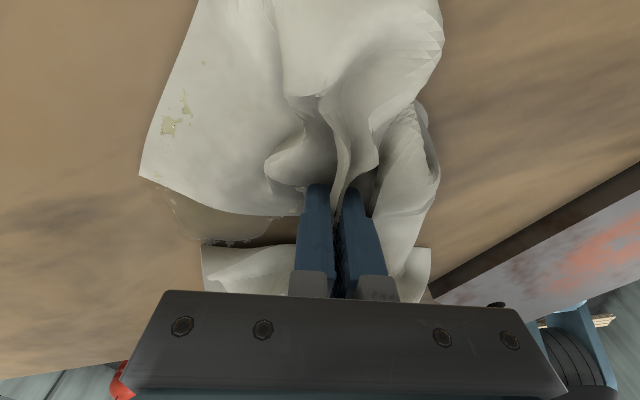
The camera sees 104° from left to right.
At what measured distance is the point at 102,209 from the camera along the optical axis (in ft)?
0.441

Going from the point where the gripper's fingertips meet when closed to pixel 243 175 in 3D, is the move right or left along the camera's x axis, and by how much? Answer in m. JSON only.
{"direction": "left", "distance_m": 0.039}

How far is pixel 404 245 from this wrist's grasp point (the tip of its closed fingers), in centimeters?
5.2

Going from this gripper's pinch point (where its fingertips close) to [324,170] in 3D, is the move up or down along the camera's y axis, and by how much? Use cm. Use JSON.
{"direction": "up", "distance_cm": 2.1}

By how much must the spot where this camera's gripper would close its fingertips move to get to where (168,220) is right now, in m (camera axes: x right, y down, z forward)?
(-0.090, 0.004, 0.009)

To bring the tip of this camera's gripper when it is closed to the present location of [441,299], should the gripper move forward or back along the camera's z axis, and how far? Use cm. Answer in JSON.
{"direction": "forward", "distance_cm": 4.3}

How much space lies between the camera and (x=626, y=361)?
1908 millimetres

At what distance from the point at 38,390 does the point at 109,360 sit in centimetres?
326.6

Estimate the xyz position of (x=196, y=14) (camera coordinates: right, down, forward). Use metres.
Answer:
(-0.040, -0.060, 0.081)

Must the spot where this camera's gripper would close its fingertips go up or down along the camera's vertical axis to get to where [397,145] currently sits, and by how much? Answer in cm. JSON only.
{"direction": "up", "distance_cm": 2.7}

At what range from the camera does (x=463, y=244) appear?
15.6 cm

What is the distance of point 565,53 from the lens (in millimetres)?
91

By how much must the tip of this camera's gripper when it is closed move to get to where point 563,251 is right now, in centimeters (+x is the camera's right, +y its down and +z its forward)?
(13.5, 2.2, 1.1)

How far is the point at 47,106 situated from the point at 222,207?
7.8cm

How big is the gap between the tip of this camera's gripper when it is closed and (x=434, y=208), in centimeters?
5.9

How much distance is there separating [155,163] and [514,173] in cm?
17.2

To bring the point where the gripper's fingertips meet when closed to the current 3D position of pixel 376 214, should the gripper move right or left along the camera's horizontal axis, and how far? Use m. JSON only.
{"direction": "right", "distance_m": 0.020}

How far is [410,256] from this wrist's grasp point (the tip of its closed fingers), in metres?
0.066

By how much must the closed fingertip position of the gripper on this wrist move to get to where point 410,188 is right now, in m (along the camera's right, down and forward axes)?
(0.030, -0.011, -0.037)

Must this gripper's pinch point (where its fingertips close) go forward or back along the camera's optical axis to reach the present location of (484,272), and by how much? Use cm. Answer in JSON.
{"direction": "forward", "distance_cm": 2.3}
